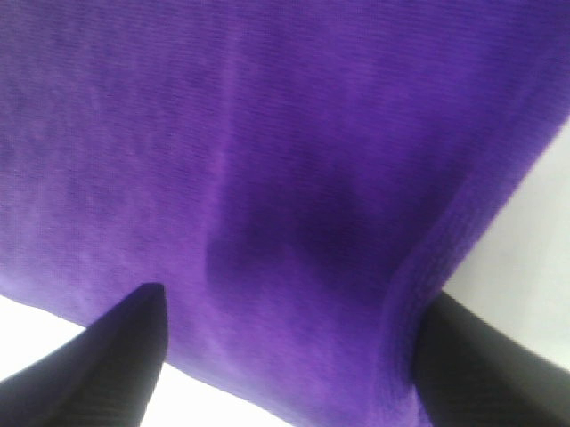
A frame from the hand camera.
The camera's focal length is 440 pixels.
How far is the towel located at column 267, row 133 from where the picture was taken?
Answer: 11 centimetres.
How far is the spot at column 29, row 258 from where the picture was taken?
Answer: 15 centimetres.
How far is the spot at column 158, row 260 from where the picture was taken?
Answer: 14 centimetres.
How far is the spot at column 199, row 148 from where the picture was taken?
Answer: 12 centimetres.
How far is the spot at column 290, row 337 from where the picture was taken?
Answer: 13 centimetres.
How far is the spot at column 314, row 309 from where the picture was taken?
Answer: 13 centimetres.
